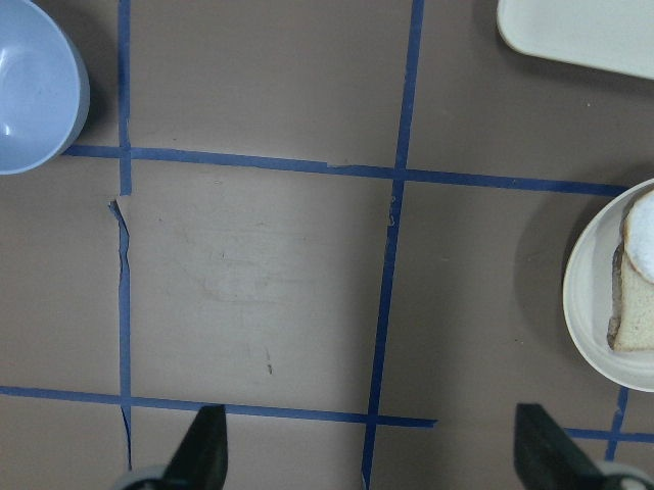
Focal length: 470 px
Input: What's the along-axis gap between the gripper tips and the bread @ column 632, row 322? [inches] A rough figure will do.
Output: 10 in
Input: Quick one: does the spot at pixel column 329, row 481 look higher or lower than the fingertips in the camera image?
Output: Lower
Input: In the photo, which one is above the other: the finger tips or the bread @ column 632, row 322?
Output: The bread @ column 632, row 322
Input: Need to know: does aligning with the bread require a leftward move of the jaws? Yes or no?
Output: No
